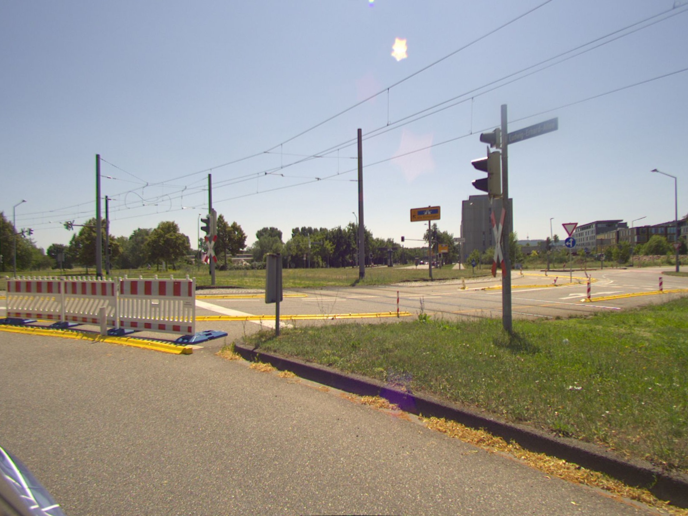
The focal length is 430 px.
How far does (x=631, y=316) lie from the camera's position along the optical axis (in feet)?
31.1

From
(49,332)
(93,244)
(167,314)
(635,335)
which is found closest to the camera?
(635,335)

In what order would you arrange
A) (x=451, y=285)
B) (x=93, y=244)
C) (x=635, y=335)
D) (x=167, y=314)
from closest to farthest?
1. (x=635, y=335)
2. (x=167, y=314)
3. (x=451, y=285)
4. (x=93, y=244)

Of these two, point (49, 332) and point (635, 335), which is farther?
point (49, 332)

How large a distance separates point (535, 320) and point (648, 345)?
2.58 meters

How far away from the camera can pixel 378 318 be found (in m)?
9.60

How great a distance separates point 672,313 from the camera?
9.70 m

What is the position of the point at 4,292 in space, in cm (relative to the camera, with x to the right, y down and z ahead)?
(-1403, 140, 1812)

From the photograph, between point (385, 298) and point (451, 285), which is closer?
point (385, 298)

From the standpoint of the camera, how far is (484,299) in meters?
13.6

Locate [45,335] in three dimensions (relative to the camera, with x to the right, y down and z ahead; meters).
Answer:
(-5.77, 1.46, 8.47)

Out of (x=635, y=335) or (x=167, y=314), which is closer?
(x=635, y=335)

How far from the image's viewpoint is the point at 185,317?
953cm

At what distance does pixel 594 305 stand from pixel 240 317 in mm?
10019

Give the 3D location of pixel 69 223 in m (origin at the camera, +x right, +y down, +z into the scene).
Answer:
(-27.85, -3.41, 44.29)

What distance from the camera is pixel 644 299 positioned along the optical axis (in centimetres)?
1348

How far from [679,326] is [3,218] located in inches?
3240

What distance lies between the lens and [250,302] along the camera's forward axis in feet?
44.0

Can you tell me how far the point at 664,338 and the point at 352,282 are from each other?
16376 millimetres

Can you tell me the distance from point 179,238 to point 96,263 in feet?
50.0

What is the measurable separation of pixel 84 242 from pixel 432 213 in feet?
229

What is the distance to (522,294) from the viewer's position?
51.7 ft

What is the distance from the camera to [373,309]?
1150cm
